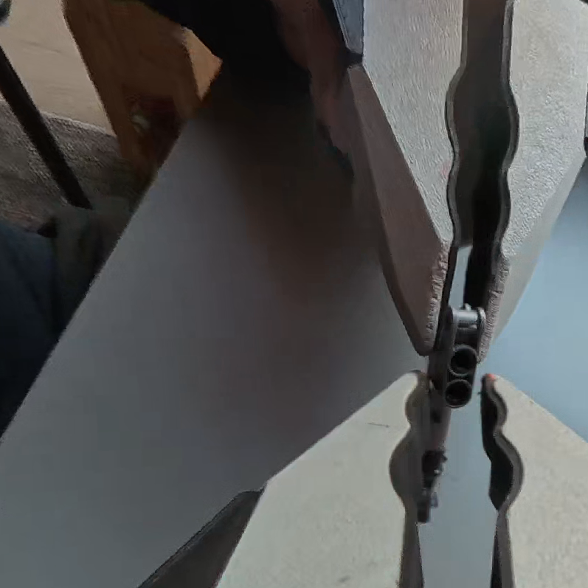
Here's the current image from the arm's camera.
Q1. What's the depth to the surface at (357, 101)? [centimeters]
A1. Approximately 14.7 cm

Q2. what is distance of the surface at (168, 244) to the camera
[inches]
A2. Approximately 10.1 in

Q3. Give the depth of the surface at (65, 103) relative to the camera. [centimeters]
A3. Approximately 149.4 cm

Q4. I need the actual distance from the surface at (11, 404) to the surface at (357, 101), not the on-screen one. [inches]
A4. Approximately 11.4 in

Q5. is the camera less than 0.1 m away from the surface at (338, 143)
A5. No

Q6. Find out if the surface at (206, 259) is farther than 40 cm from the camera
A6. No

